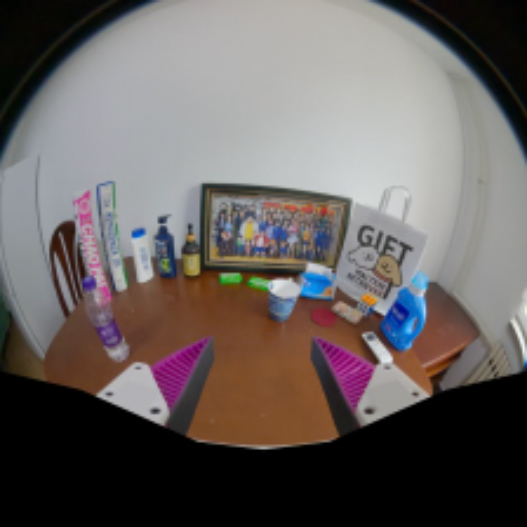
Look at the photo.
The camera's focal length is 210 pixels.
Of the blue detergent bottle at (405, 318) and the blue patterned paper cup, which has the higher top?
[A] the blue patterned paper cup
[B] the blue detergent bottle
[B] the blue detergent bottle

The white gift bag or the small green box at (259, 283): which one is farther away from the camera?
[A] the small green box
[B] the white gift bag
[A] the small green box

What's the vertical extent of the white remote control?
0.021 metres.

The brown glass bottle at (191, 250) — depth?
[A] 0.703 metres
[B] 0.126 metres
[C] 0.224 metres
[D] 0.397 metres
[A] 0.703 metres

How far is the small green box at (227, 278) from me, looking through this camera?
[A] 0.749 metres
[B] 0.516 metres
[A] 0.749 metres

